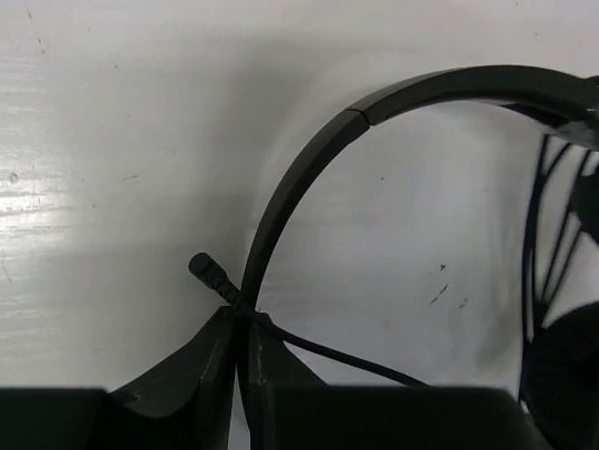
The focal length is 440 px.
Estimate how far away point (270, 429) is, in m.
0.032
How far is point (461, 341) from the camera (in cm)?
18.8
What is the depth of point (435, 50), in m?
0.154
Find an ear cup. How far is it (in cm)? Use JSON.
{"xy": [565, 354], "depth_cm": 15.3}
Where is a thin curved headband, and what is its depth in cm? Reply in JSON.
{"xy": [565, 102], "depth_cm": 10.7}
